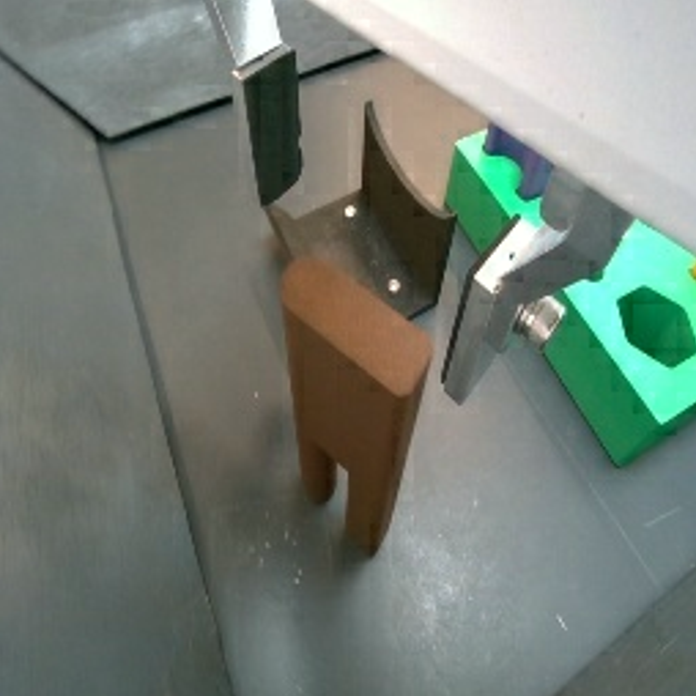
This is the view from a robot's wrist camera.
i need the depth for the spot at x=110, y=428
26.3 cm
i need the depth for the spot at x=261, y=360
33.2 cm
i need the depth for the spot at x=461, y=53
7.4 cm
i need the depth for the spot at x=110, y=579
21.6 cm
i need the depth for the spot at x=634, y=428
27.9 cm
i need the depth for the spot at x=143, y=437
27.6 cm
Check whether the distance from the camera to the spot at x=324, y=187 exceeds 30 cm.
yes
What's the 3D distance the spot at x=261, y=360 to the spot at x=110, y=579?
15.3 cm
